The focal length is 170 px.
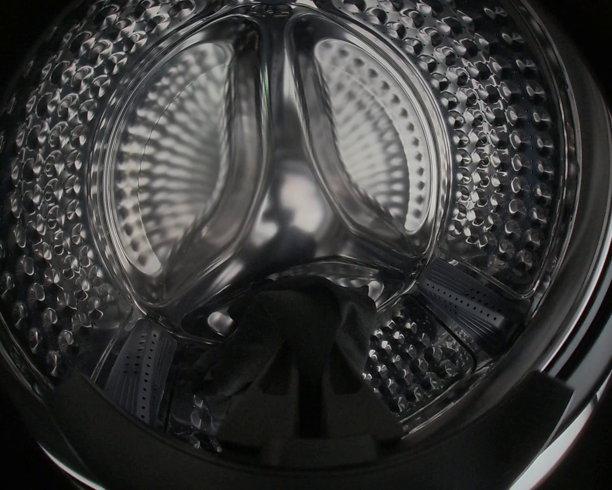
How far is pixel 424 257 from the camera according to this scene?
0.248 metres

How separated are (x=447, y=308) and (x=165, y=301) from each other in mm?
396

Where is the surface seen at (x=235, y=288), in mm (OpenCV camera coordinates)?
(-81, 50, 179)

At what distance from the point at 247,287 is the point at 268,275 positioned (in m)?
0.029

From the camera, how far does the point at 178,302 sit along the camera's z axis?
0.562 feet

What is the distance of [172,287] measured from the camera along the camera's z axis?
167 mm

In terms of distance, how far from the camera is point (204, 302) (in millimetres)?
174

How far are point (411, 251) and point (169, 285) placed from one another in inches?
13.61

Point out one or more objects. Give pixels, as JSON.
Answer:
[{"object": "drum", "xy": [287, 192]}, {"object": "dark garment", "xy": [300, 313]}]

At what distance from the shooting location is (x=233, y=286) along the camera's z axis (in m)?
0.177

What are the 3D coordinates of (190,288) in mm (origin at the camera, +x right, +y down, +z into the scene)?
(-136, 51, 169)

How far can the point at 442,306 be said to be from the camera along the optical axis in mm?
200

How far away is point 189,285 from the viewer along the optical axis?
16.8cm

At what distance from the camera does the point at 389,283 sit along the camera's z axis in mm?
262

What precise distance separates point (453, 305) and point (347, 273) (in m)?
0.164
